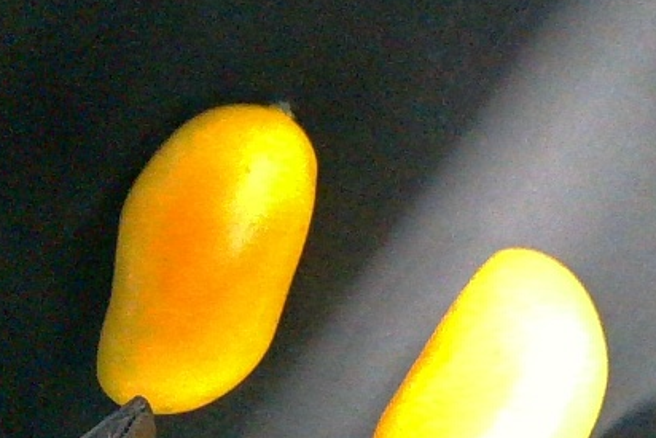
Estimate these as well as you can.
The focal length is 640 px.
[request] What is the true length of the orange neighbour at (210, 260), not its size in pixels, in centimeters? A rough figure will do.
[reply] 11
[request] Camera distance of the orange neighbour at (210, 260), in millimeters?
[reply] 205
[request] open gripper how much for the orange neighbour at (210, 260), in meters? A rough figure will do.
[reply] 0.06
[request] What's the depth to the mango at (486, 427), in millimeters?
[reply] 186
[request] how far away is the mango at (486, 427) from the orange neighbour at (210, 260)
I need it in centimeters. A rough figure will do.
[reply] 10
